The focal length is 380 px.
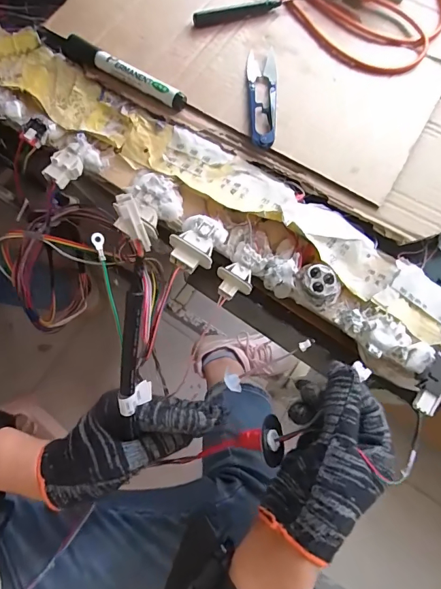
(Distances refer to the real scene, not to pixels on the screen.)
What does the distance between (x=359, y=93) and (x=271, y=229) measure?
0.610 feet

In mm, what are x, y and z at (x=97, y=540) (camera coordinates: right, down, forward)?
(-133, 263, 429)

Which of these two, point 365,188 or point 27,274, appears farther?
point 27,274

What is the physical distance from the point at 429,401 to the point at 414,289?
0.090m

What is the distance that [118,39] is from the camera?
1.228ft

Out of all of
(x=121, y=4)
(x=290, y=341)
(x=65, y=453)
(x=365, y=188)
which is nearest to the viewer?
(x=65, y=453)

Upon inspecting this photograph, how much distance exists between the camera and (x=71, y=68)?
14.53 inches

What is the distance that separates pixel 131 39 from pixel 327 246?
0.953 feet

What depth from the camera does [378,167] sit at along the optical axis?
0.356 m

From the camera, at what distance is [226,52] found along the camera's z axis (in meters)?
0.385

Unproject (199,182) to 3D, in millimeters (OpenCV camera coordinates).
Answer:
(-19, -101, 339)

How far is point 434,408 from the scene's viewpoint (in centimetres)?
30.5

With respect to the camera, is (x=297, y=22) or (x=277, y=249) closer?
(x=277, y=249)

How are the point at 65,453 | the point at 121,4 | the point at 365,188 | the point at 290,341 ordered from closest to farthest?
the point at 65,453, the point at 365,188, the point at 121,4, the point at 290,341

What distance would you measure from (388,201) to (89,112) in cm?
29.5

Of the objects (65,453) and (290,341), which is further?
(290,341)

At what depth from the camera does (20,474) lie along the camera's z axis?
0.313m

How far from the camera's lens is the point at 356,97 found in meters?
0.378

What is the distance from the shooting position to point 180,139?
1.140ft

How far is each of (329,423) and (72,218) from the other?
1.266ft

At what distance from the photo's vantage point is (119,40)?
37.5cm

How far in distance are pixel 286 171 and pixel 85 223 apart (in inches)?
11.14

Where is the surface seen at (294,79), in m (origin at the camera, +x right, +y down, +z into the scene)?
(0.075, -0.218, 0.377)
